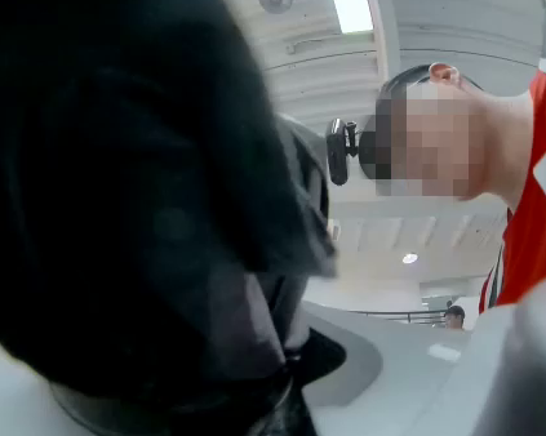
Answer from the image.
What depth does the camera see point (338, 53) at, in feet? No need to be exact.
4 ft
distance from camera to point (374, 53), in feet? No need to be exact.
4 ft
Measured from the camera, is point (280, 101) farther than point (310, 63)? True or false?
true
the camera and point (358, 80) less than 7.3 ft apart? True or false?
true
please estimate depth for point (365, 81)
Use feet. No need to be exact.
4 ft
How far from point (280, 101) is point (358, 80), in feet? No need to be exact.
2 ft
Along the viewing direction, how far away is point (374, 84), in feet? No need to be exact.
4 ft
